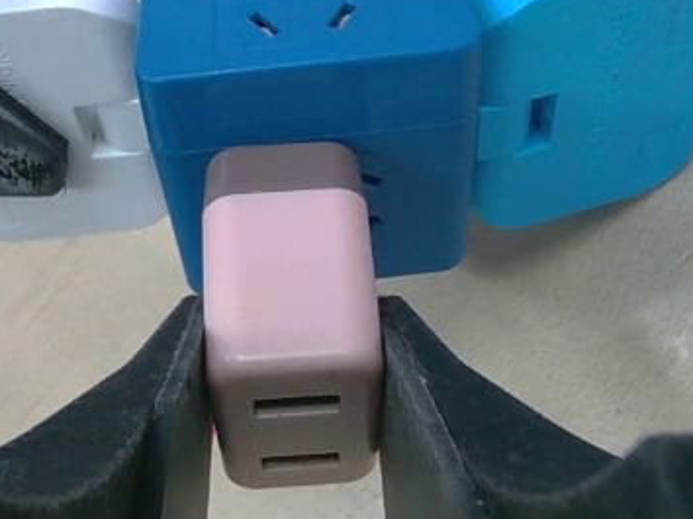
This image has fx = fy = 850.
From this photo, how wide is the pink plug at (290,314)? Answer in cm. ~2.5 centimetres
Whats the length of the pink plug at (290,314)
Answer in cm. ~5.3 centimetres
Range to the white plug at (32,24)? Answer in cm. ~16.2 centimetres
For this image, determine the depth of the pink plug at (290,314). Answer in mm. ~121 millimetres
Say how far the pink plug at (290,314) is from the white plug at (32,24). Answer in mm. ~81 millimetres
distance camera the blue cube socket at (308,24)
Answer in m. ~0.143 metres
